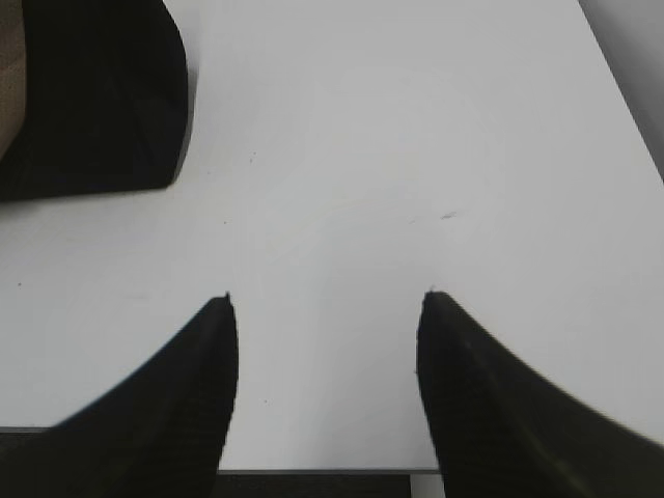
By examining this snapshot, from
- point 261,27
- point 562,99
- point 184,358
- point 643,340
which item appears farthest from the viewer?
point 261,27

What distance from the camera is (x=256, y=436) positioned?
309mm

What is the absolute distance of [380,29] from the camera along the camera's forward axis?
509 millimetres

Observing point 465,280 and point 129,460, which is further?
point 465,280

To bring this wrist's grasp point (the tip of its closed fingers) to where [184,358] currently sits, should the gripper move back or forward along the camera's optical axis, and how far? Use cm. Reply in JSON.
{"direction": "back", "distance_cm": 3.2}

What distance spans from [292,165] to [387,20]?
20.5 centimetres

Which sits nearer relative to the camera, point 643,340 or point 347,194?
point 643,340

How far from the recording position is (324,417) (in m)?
0.313

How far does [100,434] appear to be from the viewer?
68 millimetres

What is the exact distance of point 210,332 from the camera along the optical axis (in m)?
0.098

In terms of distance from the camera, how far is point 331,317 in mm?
348

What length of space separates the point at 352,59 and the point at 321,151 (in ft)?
0.384

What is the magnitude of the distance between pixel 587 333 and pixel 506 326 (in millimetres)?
52

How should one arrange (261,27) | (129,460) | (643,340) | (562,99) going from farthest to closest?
1. (261,27)
2. (562,99)
3. (643,340)
4. (129,460)

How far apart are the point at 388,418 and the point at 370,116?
0.254m

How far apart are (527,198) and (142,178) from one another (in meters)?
0.300

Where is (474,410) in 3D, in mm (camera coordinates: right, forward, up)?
(23, 84, -30)

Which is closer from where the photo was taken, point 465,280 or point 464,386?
point 464,386

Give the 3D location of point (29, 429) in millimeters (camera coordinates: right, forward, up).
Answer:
(-187, 315, -122)

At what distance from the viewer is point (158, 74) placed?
394mm

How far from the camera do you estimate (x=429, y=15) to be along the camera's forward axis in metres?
0.518

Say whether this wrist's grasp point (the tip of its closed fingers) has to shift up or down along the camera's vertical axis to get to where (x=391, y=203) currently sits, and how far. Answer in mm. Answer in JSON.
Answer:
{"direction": "up", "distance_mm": 46}

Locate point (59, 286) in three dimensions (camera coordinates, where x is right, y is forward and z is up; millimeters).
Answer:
(-196, 366, -41)

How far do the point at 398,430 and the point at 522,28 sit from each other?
401 millimetres

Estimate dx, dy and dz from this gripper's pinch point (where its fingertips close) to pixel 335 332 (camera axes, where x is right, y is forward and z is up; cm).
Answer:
(0.2, 22.1, -4.4)

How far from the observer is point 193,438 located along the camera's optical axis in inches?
3.39

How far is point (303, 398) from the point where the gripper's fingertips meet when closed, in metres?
0.215
